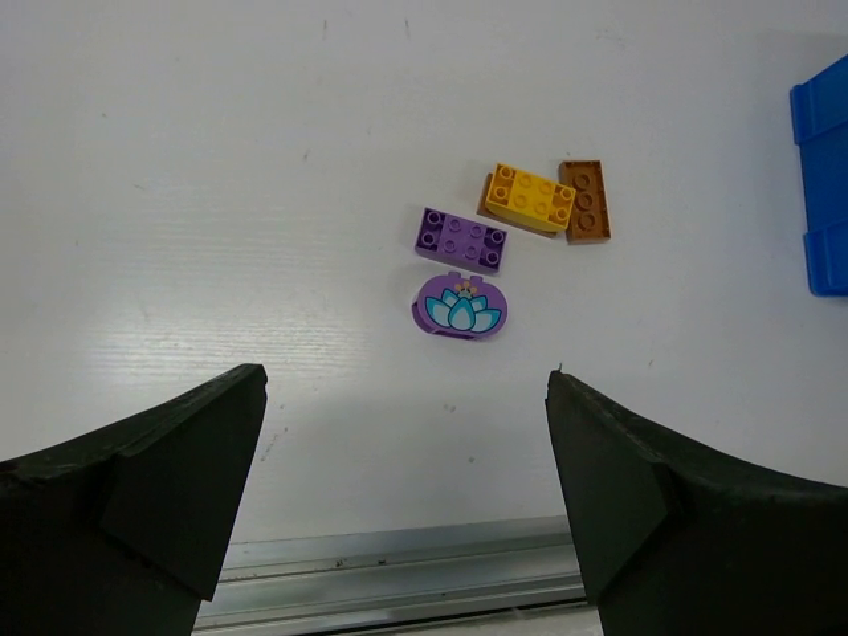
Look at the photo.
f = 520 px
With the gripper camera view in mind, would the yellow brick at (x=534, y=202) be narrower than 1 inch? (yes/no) no
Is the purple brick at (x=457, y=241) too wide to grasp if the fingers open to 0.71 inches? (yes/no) yes
